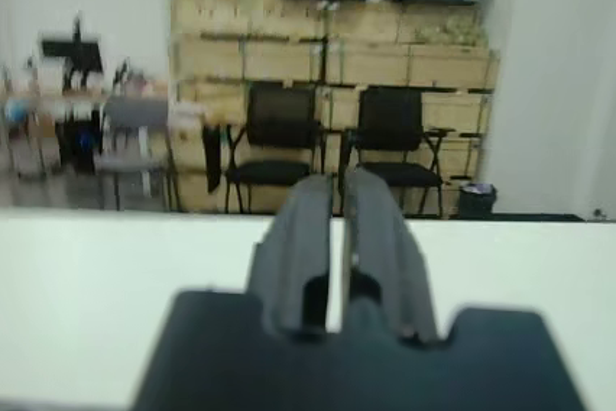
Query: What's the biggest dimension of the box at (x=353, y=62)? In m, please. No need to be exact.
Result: 0.5 m
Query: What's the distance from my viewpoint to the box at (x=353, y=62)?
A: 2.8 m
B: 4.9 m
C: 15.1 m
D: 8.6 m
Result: A
